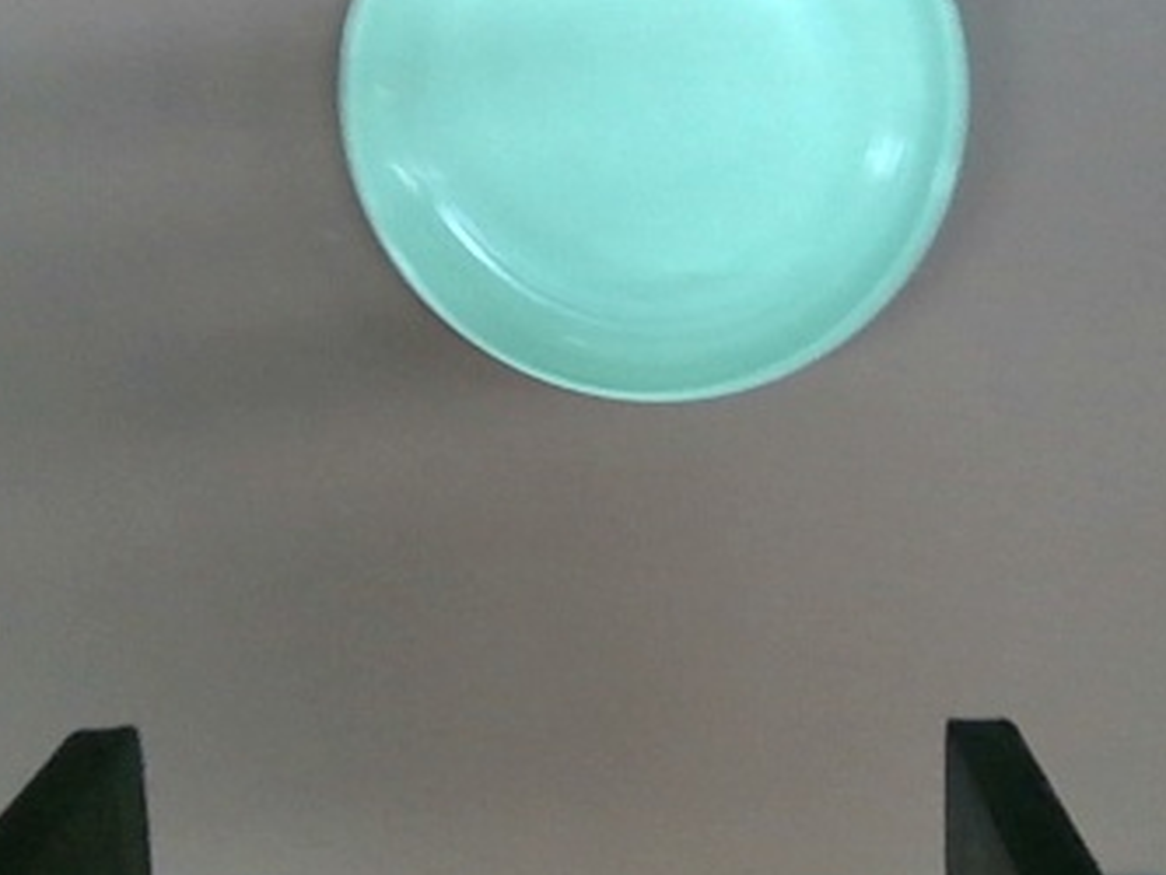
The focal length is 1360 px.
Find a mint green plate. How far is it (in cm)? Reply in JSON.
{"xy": [653, 71], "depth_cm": 45.4}
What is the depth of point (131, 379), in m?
0.492
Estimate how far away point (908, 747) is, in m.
0.510
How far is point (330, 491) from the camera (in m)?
0.499
